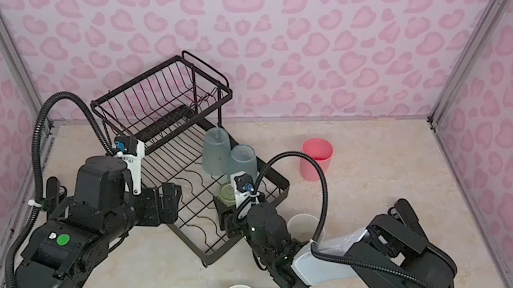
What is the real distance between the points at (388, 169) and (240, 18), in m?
0.563
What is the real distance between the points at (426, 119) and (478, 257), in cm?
46.4
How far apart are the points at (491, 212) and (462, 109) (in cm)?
30.1
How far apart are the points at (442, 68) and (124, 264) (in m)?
0.991
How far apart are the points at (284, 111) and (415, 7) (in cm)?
43.9
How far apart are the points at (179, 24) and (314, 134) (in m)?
0.494
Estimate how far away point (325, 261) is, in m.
0.648
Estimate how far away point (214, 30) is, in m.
1.042
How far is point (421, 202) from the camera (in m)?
1.048
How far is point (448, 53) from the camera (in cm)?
109.0
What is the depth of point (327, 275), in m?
0.666
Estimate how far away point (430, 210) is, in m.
1.036
